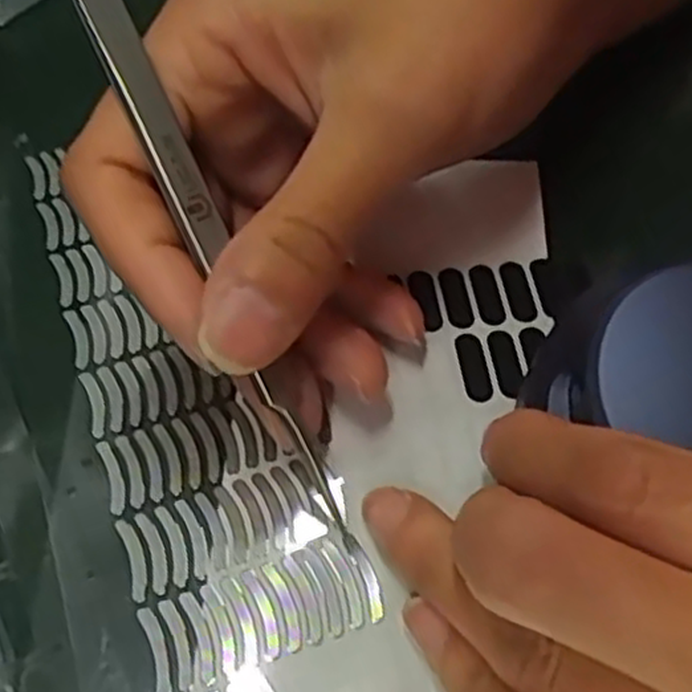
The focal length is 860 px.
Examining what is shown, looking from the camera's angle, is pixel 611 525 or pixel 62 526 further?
pixel 62 526

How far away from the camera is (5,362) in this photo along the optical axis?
21.7cm

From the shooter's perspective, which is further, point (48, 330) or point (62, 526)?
point (48, 330)

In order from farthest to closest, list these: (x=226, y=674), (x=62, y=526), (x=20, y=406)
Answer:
(x=20, y=406) → (x=62, y=526) → (x=226, y=674)

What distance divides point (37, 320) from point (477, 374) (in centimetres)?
11.5

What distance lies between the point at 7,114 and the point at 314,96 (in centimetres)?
13.8

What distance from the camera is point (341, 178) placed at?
0.172 metres

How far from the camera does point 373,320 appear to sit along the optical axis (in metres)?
0.205

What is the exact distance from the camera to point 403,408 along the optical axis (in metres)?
0.207

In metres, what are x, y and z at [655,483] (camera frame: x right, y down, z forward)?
(0.048, 0.022, 0.134)

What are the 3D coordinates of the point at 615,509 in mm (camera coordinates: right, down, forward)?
(43, 26, 135)

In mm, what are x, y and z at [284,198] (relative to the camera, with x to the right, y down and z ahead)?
(-12, -29, 174)

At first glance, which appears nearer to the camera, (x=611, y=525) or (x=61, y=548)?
(x=611, y=525)

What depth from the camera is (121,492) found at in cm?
19.3

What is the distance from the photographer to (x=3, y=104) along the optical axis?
0.280 m

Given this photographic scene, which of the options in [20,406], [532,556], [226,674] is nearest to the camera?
[532,556]

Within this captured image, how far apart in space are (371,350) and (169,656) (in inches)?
3.04

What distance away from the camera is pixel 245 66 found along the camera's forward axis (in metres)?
0.182

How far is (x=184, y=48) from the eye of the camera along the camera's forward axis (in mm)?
181

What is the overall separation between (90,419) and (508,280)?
113 mm

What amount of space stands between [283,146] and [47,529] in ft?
0.343

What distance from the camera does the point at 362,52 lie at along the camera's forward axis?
0.181m

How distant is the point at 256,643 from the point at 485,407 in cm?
7.7
